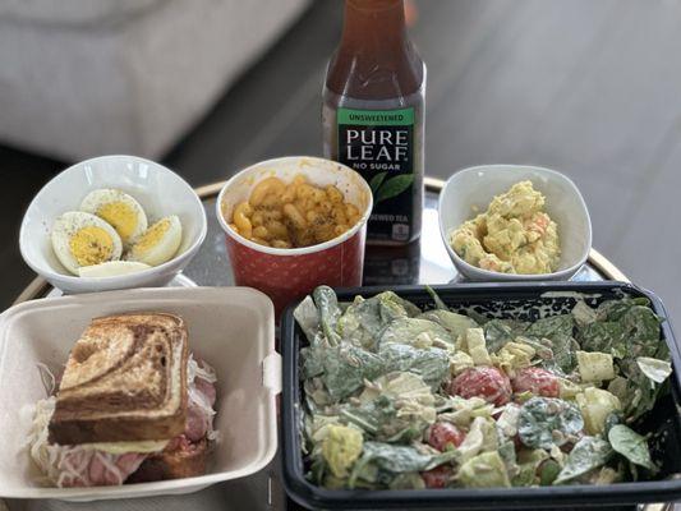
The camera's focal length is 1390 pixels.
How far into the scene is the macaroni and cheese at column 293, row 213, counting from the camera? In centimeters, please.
About 90.0 centimeters.
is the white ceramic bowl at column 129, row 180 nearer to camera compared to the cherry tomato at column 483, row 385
No.
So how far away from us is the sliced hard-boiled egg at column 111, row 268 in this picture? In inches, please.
About 34.7 inches.
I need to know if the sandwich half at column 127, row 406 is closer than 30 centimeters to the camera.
No.
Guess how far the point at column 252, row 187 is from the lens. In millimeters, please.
About 913 millimeters.
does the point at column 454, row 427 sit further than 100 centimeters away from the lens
No.
